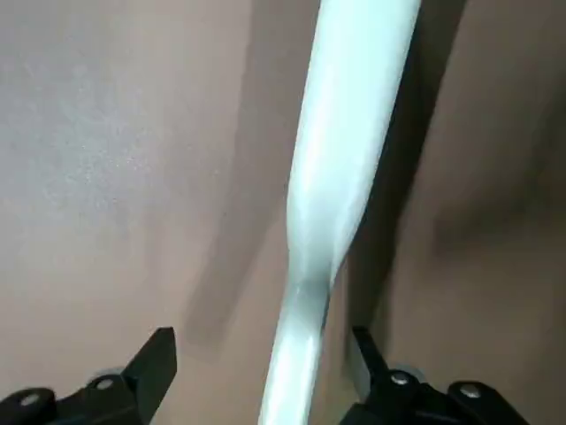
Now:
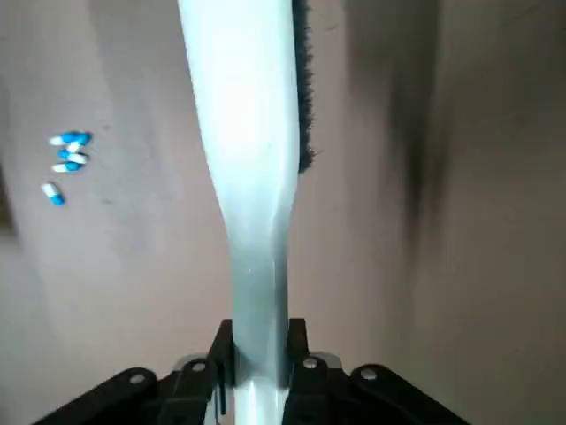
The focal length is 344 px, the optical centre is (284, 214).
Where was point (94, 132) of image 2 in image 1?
out of view
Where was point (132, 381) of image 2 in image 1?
on the gripper
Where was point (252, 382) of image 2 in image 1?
moved
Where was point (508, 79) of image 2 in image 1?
out of view
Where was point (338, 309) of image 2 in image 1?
hidden
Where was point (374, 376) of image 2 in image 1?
on the gripper
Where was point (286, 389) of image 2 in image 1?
moved
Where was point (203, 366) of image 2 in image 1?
on the gripper
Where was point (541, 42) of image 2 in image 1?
out of view
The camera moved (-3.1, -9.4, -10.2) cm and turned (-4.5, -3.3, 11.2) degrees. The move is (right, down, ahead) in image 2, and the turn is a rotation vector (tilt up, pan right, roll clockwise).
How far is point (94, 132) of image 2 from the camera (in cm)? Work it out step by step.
Match in image 1: out of view, so can't triangulate
Estimated depth ≈ 27.0 cm
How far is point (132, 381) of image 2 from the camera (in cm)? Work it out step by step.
Match in image 1: it moves with the camera, so can't triangulate
Estimated depth ≈ 10.1 cm
